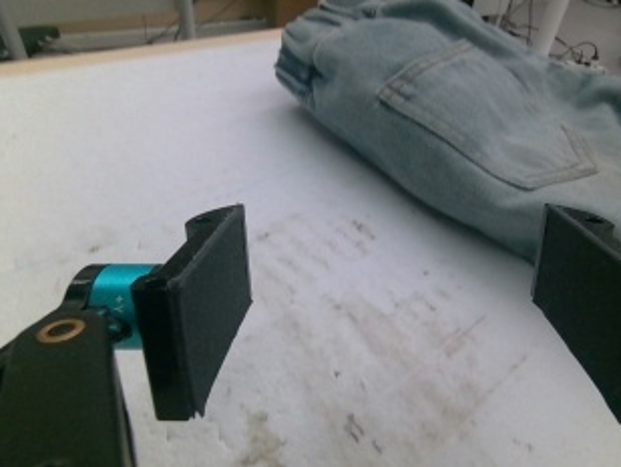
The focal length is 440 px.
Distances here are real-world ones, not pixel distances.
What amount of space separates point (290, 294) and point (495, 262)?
105mm

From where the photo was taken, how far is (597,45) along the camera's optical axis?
8.944ft

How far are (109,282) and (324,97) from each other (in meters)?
0.212

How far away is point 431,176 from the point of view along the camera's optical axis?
230 millimetres

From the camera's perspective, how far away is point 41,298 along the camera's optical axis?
18.4 cm

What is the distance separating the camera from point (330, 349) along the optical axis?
171 millimetres

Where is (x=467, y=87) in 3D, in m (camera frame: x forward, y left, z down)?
(0.244, -0.091, -0.085)

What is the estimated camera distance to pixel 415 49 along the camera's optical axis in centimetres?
25.7

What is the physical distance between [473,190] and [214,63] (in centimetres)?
26.0

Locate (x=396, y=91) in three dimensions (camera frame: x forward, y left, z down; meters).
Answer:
(0.241, -0.049, -0.080)

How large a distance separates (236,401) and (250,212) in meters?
0.104

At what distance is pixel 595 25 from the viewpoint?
3074 mm

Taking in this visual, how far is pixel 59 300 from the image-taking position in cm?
18.4

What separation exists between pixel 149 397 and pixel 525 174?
0.197 meters

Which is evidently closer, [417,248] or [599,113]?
[417,248]

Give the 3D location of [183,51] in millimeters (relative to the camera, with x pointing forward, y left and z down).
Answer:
(392, 110, -159)

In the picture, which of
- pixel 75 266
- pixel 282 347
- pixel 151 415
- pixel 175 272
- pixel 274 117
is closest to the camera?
pixel 175 272

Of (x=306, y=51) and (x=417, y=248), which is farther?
(x=306, y=51)

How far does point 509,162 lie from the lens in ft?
0.730

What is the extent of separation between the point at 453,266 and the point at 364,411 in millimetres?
89

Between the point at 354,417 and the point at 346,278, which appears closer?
the point at 354,417

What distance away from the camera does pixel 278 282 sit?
19.6 cm

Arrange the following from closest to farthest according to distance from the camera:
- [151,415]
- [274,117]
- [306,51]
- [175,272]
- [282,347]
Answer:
[175,272] → [151,415] → [282,347] → [306,51] → [274,117]
